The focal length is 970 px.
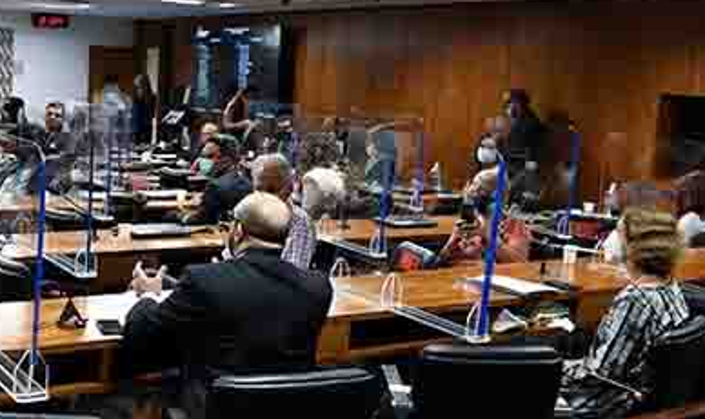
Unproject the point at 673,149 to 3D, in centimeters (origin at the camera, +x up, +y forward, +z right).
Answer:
(56, 964, 298)

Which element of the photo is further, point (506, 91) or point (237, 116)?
point (237, 116)

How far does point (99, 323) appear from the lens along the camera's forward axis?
11.2 ft

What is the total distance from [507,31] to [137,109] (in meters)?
7.43

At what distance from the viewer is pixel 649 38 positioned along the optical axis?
9613mm

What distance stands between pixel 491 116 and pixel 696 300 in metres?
7.54

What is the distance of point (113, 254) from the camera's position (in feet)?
17.0

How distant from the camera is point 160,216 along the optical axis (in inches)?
273

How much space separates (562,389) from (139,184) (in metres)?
5.16

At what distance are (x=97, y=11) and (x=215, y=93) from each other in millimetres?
2456

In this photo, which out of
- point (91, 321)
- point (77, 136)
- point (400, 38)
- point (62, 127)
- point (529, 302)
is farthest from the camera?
point (400, 38)

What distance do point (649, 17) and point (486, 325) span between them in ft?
21.8

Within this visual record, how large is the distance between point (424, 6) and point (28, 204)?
8707mm

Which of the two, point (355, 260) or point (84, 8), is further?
point (84, 8)

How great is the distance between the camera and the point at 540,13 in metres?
10.6

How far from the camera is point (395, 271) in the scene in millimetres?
4952

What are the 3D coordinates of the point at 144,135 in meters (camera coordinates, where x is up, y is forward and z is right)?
(1.25, 15.96, -3.48)

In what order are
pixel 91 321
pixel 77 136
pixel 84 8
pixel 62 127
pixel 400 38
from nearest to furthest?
1. pixel 91 321
2. pixel 77 136
3. pixel 62 127
4. pixel 400 38
5. pixel 84 8

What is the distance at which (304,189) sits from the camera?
209 inches

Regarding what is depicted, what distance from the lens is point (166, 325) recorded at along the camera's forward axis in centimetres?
291

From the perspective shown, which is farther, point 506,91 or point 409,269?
point 506,91

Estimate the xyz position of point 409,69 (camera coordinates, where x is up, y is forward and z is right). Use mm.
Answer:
(1701, 12095, 669)

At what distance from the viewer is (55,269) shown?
432 centimetres
